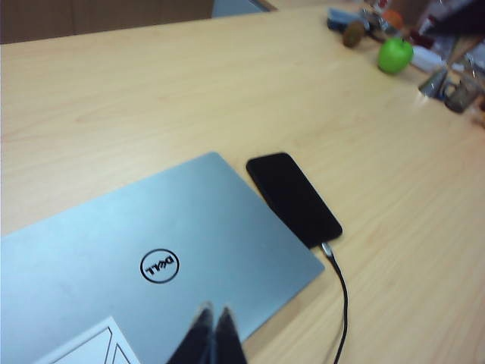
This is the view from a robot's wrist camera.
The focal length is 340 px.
[request] Where along the depth axis is the green apple near (396, 55), counting from the camera? Tell me briefly.
[reply] In camera coordinates, the green apple near (396, 55) has a depth of 32.2 inches.
[request] Pixel (236, 324) vs the phone near (294, 199), which is nearer the lens? Tell me briefly.
[reply] Measured from the camera, the closer of pixel (236, 324) and the phone near (294, 199) is pixel (236, 324).
[request] At what distance from the camera does pixel (82, 151) appear? Tell me briefly.
[reply] Along the camera's viewing axis, pixel (82, 151) is 18.3 inches out.
[request] If I'm looking through this camera, how far away is pixel (44, 132)? Tell me briefly.
[reply] The camera sees pixel (44, 132) at a depth of 18.5 inches.
[request] Distance of pixel (337, 23) from the lens? Tell me briefly.
[reply] The estimated depth of pixel (337, 23) from the camera is 36.9 inches.
[request] Q: distance between the green apple near (396, 55) and the phone near (294, 199)? Tell me briefly.
[reply] The distance separating the green apple near (396, 55) and the phone near (294, 199) is roughly 21.3 inches.
